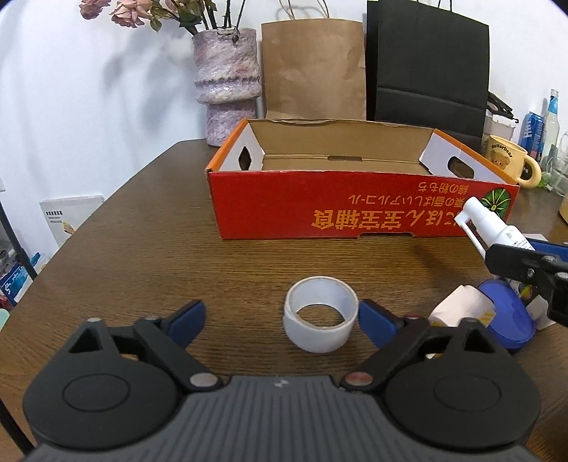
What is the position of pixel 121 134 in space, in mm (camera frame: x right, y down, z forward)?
(-450, -287, 600)

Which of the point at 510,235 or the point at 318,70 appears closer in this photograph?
the point at 510,235

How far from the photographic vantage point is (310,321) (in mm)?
174

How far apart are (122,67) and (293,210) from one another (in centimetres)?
64.9

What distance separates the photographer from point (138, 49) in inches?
18.18

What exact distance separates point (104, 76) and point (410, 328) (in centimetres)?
81.9

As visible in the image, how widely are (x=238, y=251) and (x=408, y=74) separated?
44.0 cm

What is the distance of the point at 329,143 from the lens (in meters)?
0.410

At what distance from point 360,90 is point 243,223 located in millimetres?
393

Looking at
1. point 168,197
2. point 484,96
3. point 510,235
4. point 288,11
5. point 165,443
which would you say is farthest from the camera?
point 288,11

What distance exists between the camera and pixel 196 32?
1.216 feet

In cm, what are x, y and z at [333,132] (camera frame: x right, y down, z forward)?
(8.2, -16.9, 39.9)

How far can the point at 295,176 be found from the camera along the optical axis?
0.206 meters

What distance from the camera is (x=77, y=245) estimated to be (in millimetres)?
250

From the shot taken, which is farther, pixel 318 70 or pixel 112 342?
pixel 318 70

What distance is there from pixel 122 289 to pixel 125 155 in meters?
0.606

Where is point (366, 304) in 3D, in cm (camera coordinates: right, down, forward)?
(4.4, 3.5, 13.0)

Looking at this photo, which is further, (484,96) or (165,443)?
(484,96)

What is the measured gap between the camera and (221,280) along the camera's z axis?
20.8cm

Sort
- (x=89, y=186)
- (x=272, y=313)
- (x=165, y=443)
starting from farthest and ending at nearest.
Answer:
1. (x=89, y=186)
2. (x=272, y=313)
3. (x=165, y=443)

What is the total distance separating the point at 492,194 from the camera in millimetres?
208

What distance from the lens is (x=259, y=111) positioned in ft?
1.776

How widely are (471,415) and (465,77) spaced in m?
0.570
